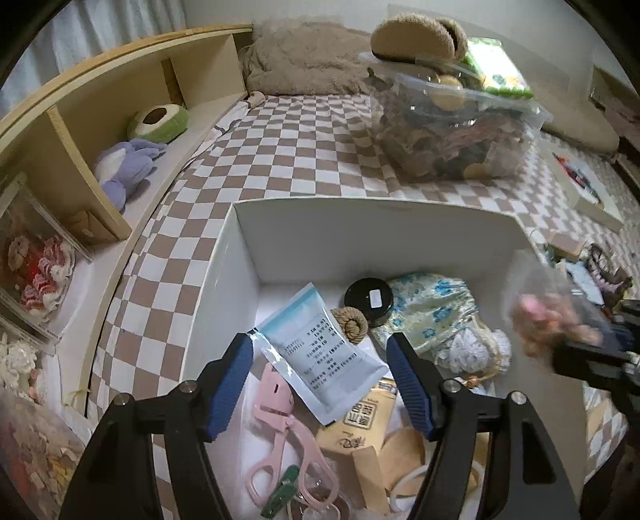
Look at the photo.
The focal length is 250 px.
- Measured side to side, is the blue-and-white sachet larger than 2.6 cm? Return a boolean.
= True
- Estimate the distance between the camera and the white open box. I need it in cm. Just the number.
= 19.8
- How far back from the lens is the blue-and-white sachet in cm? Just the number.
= 18.2
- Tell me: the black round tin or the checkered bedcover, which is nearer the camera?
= black round tin
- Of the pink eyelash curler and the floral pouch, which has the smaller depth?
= pink eyelash curler
